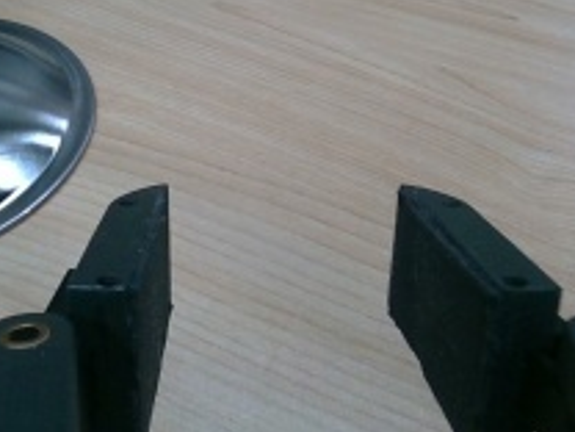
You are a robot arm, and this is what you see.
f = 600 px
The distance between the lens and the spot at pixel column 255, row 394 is 7 inches.
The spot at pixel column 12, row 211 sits 8 inches from the camera.
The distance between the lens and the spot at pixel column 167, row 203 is 4 inches.
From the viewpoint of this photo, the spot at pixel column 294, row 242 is 8 inches away.
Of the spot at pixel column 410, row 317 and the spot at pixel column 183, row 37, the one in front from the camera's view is the spot at pixel column 410, row 317.
